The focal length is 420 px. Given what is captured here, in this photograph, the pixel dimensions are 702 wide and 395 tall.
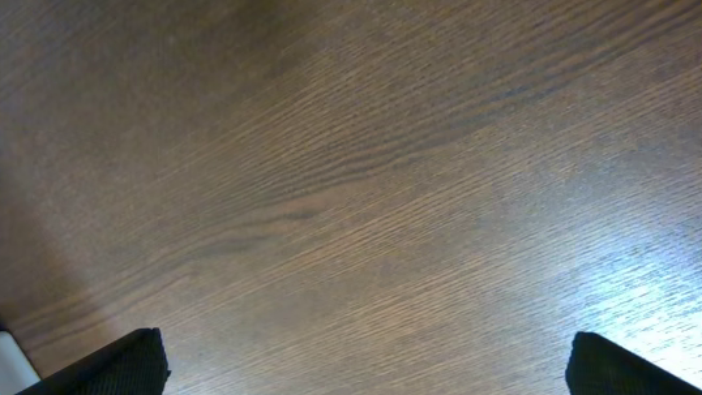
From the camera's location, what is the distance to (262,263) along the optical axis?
287 millimetres

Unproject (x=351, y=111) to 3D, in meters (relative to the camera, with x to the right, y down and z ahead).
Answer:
(0.001, -0.052, 0.257)

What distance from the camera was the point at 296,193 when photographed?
27.4 centimetres

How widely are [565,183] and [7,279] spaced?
1.337ft

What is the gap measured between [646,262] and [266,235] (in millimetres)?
232

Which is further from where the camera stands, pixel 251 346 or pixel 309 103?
pixel 251 346

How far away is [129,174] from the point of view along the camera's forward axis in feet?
0.969

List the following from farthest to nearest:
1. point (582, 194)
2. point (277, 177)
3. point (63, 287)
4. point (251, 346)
1. point (63, 287)
2. point (251, 346)
3. point (277, 177)
4. point (582, 194)

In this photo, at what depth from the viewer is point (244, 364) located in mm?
304

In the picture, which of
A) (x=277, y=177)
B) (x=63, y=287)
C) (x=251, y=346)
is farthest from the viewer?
(x=63, y=287)

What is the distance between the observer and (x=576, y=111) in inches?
9.14

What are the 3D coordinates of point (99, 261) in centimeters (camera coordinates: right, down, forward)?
(-18.3, 4.7, 31.3)

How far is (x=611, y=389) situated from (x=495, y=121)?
18.6 cm

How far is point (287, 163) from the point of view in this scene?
0.890 feet

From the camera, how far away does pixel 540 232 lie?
0.248 meters

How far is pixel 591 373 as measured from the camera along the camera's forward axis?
8.4cm

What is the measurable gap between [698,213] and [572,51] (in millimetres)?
115

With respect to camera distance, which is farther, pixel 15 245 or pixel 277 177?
pixel 15 245

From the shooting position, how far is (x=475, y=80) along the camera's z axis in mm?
240

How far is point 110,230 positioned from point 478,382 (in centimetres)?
27.5

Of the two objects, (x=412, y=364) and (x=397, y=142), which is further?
(x=412, y=364)

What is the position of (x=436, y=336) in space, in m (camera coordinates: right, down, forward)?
(0.055, 0.090, 0.272)

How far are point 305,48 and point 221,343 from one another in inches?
8.31
